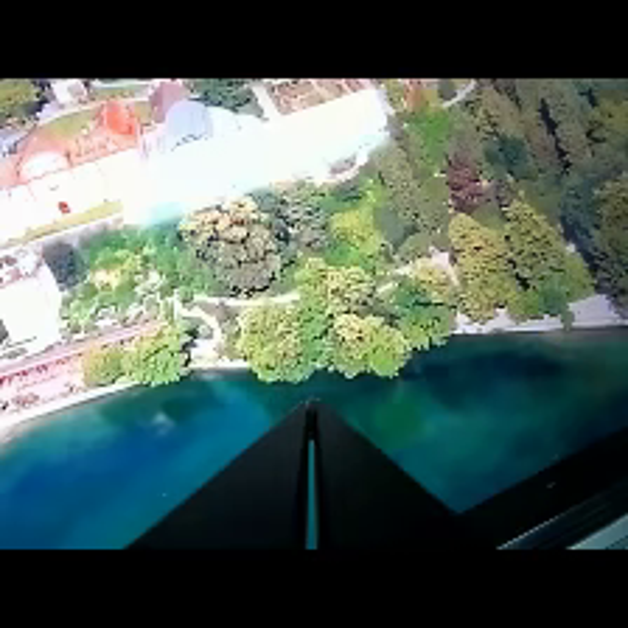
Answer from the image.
<question>Tell me the distance from the camera to the spot at (x=169, y=180).</question>
<answer>0.478 m</answer>
<question>What's the depth to the spot at (x=337, y=424)?</question>
<answer>0.155 m</answer>
<question>Guess how far the spot at (x=329, y=424) is from the lens.</question>
<answer>0.156 m</answer>
